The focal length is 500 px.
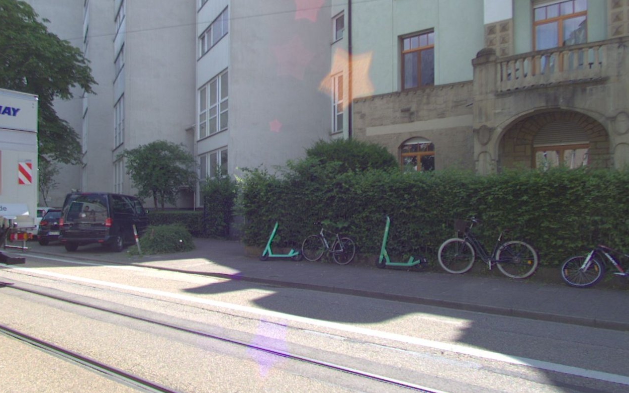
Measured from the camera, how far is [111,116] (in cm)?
3193

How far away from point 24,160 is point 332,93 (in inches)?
758

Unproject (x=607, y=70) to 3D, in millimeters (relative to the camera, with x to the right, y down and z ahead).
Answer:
(6927, -2943, 12871)

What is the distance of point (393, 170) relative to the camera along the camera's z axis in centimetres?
1236

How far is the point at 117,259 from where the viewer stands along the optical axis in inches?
547

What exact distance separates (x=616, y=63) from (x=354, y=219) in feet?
23.5

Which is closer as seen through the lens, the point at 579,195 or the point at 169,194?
the point at 579,195

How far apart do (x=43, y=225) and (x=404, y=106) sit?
13.1 metres

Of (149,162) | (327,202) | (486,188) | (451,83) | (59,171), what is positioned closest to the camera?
(59,171)

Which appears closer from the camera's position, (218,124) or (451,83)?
(451,83)

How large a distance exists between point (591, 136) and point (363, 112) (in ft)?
23.7

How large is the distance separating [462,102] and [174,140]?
57.9ft

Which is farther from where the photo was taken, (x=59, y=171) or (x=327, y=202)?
(x=327, y=202)

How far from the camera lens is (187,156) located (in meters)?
26.1

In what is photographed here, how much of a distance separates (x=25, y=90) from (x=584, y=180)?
9.97 m

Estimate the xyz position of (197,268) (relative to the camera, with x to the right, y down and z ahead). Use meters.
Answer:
(-2.83, 1.70, 11.74)

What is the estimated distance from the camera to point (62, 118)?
8.41m

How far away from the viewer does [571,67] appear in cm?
1543

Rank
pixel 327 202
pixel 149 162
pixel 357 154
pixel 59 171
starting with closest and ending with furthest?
pixel 59 171
pixel 327 202
pixel 357 154
pixel 149 162

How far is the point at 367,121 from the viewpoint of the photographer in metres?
18.7

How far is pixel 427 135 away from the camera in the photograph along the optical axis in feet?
57.3

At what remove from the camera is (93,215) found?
49.7ft

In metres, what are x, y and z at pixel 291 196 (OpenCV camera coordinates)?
(-0.64, 0.01, 13.00)
